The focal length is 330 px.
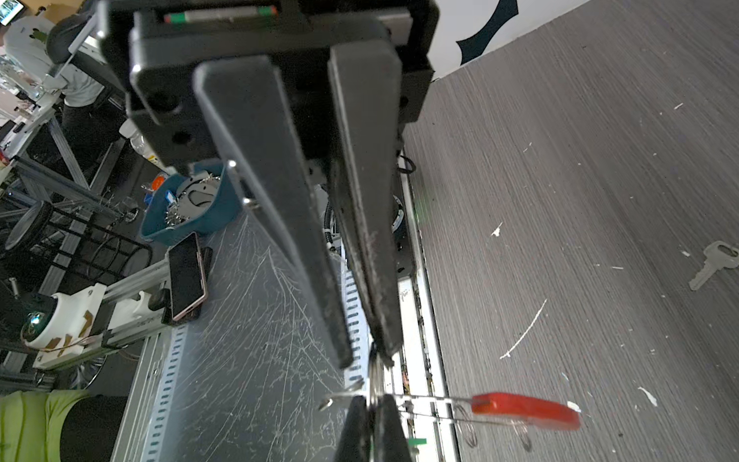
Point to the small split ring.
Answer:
[374,377]

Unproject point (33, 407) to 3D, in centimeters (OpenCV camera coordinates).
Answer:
(-69.6, 34.1, 70.0)

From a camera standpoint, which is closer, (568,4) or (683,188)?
(683,188)

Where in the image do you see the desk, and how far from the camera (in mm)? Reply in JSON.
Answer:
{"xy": [639, 127], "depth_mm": 397}

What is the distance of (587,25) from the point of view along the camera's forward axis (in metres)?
0.499

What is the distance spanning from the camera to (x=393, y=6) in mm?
108

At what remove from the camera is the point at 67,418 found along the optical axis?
0.694m

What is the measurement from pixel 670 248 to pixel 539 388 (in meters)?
0.185

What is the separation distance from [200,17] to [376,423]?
109 millimetres

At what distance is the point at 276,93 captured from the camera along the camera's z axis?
86mm

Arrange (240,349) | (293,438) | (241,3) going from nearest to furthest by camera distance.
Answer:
(241,3) < (293,438) < (240,349)

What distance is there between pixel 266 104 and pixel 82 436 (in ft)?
2.909

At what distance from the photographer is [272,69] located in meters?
0.086

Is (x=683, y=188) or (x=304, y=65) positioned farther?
(x=683, y=188)

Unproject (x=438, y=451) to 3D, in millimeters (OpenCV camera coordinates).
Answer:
(72, 212, 349)

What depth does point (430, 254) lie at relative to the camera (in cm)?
45.7

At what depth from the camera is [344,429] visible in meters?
0.081

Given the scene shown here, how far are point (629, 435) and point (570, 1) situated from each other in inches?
25.21

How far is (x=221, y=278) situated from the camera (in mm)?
639
